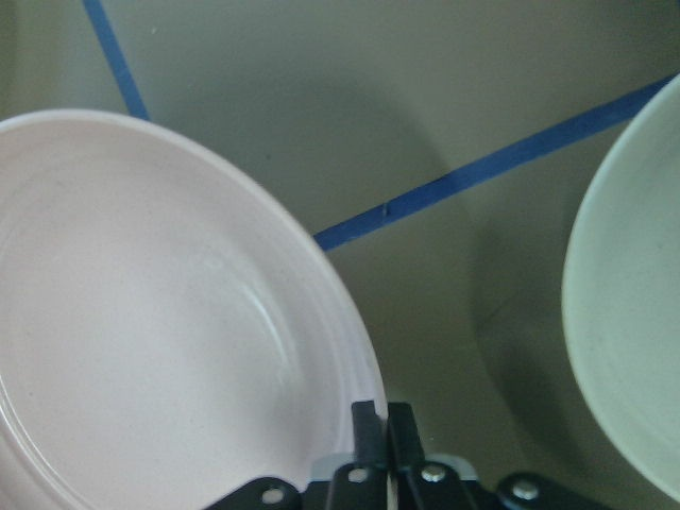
The spot at (449, 121) sits 218 mm from the camera.
The distance between the lens and the spot at (482, 343) is 230 mm.
The estimated depth of the spot at (413, 488) from the camera is 109 mm.
Going straight from the spot at (344, 49) to the spot at (413, 488) covers 187 mm.
From the lens, the spot at (344, 49) is about 225 mm away.
